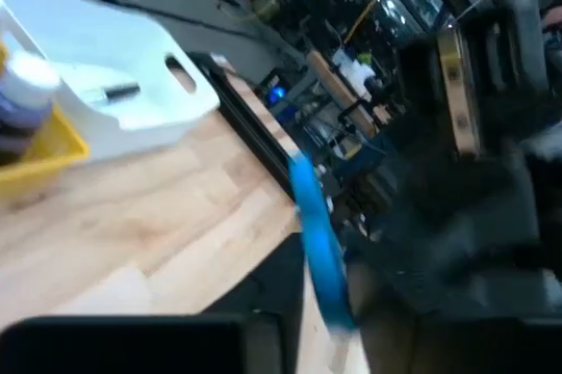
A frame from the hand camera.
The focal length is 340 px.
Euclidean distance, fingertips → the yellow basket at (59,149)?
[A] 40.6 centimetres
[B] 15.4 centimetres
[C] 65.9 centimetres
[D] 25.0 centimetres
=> D
